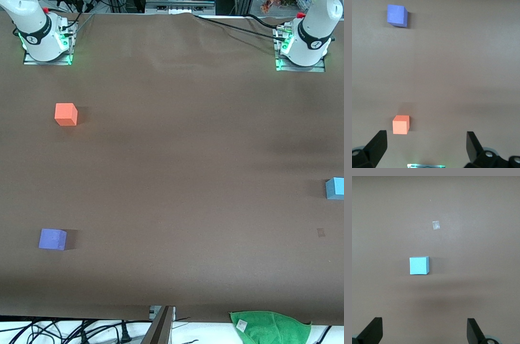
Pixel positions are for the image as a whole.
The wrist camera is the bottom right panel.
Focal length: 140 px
**fingers to the blue block near (x=418, y=266) how far
In centimeters, please.**
34.0

